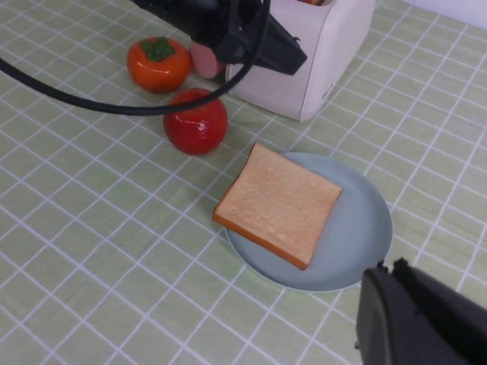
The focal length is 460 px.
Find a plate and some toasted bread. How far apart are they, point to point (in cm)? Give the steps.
Plate: pixel (352, 247), depth ≈ 51.2 cm
Toasted bread: pixel (278, 202), depth ≈ 49.9 cm
Offset across the image ≈ 9.9 cm
Depth offset = 51.2 - 49.9 = 1.3 cm
Straight-line distance = √(offset across the image² + depth offset²) = √(9.9² + 1.3²) = 10.0 cm
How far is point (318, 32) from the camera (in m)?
0.505
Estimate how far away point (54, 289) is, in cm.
49.0
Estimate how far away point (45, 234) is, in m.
0.533
